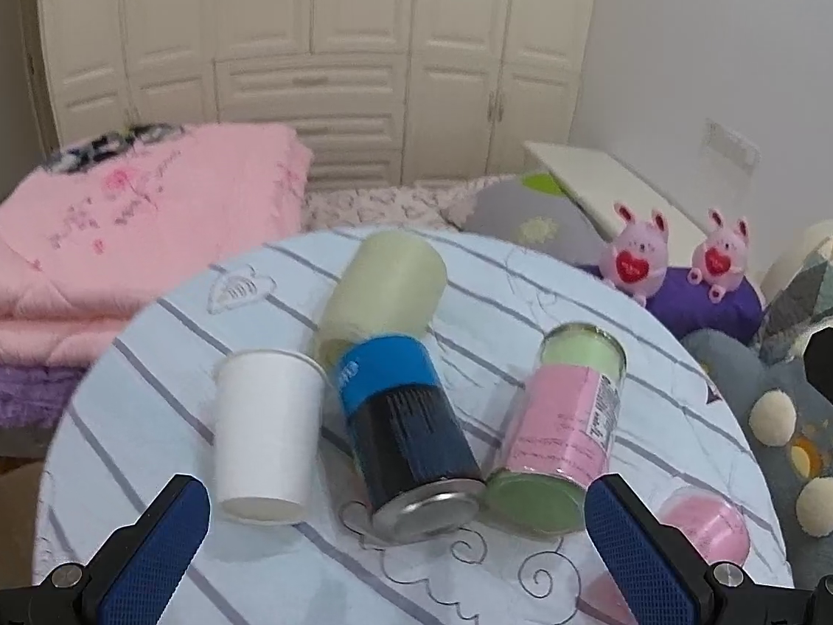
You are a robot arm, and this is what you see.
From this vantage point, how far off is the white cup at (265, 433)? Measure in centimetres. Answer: 22.8 cm
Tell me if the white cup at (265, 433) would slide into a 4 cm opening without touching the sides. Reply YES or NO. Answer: NO
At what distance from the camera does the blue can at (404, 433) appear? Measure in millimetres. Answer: 229 mm
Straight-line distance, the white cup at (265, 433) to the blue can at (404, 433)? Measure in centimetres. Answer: 7.2 cm
